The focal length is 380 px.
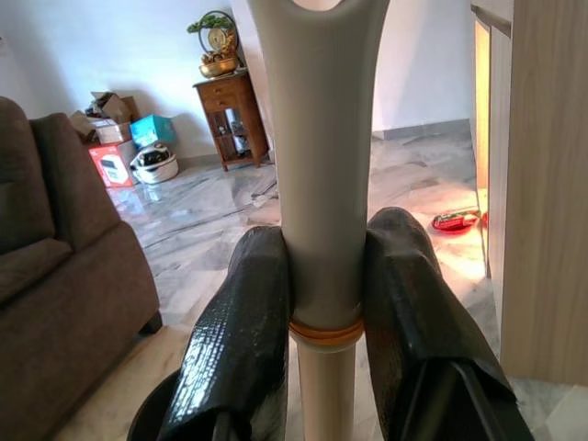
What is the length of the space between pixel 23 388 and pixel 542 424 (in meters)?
1.209

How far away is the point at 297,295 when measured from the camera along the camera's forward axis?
0.301ft

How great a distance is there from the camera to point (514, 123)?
2.077 ft

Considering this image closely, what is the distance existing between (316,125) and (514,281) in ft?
2.856

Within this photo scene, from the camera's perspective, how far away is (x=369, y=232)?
0.094 m

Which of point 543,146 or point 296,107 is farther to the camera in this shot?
point 543,146

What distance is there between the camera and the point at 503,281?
811mm

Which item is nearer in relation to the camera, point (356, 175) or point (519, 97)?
point (356, 175)

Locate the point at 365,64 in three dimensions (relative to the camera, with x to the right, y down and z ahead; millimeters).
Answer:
(13, -29, 70)

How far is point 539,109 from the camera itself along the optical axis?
0.607 m

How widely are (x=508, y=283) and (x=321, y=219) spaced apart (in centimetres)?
86.1

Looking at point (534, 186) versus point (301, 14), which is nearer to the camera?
point (301, 14)

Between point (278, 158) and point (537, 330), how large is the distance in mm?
960

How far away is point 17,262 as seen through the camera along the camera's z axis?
93.0 cm

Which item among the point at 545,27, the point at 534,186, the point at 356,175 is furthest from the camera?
the point at 534,186

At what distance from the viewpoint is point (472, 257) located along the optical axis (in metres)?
1.351

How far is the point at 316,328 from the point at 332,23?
6.8 centimetres

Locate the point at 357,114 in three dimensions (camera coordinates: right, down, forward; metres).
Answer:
(0.012, -0.021, 0.074)

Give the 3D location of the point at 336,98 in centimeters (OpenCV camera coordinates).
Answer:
(0.8, -2.2, 7.0)

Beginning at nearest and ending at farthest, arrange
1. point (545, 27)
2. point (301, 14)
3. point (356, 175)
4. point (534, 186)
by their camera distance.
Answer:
point (301, 14) → point (356, 175) → point (545, 27) → point (534, 186)

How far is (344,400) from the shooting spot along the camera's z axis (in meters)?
0.123

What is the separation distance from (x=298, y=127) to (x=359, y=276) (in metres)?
0.040

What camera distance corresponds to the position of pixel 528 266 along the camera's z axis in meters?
0.764
